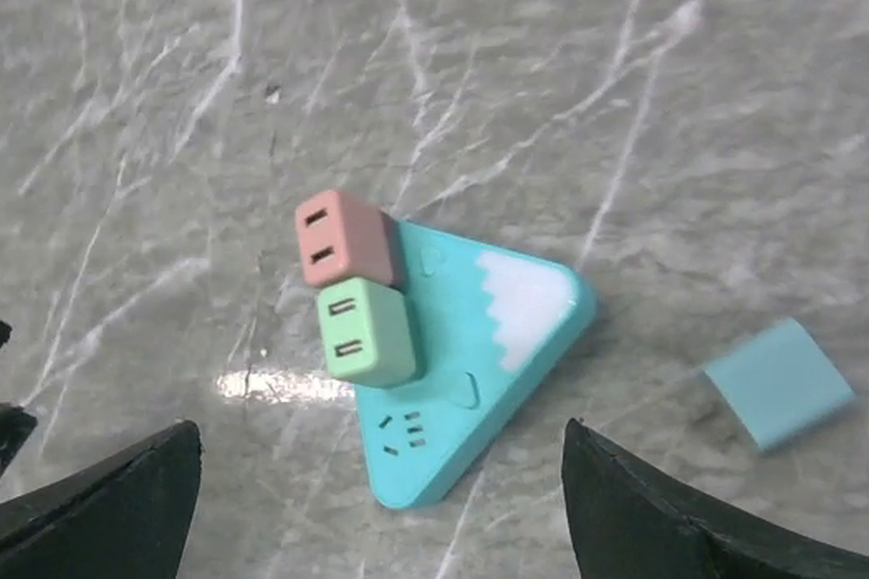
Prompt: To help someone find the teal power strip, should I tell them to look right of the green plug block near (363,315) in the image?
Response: yes

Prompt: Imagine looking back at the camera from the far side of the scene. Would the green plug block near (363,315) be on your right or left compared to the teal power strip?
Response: right

